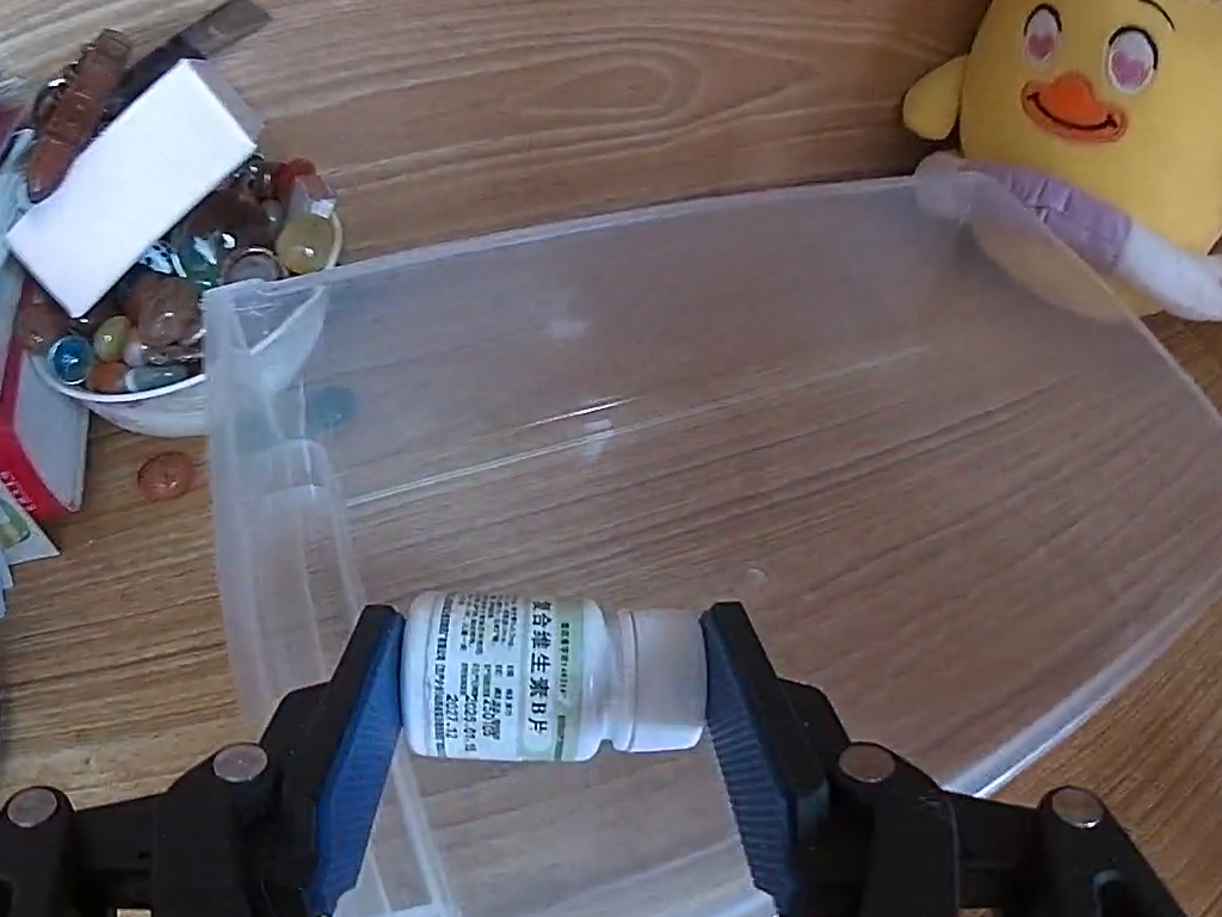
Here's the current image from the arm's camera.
Q: Do you know how wide the printed label at pixel (506,660) is, in inches?
A: 0.9 in.
Q: Quick one: depth of the printed label at pixel (506,660), in inches?
A: 4.2 in.
